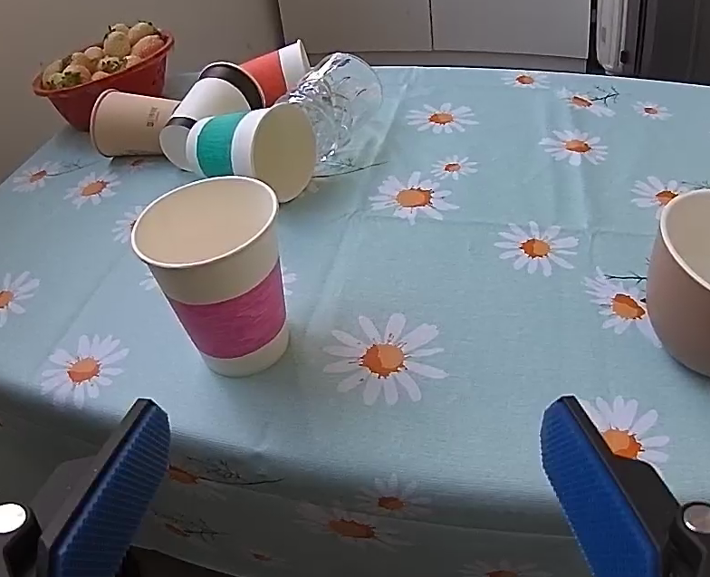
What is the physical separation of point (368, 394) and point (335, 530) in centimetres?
8.9

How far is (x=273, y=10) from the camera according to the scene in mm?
1720

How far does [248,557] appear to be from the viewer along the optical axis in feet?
1.307

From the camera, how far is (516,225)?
0.381 metres

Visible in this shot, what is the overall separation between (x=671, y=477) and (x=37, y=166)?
659 mm

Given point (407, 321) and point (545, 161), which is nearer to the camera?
point (407, 321)

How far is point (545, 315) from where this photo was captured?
31.7 cm

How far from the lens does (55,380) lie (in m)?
0.316

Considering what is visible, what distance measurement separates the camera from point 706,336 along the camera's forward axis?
0.235 metres

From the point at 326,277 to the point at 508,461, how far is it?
0.562 feet

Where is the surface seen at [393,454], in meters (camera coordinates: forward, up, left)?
(0.262, -0.080, -0.019)

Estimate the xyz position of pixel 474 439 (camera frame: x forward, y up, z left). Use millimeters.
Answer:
(263, -74, -59)

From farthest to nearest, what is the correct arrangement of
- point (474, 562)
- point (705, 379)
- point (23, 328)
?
point (23, 328) > point (474, 562) > point (705, 379)

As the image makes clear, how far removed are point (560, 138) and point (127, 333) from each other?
392 millimetres

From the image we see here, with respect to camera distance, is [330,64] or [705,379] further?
[330,64]

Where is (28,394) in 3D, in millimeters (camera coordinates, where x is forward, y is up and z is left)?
(312, -71, 211)

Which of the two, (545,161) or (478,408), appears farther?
(545,161)

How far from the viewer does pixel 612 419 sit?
0.843ft

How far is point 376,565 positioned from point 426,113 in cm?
40.7

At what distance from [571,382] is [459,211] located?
0.548ft

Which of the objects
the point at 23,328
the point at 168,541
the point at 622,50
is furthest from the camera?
the point at 622,50

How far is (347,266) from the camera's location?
37.0 centimetres

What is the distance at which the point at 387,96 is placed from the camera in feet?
1.860
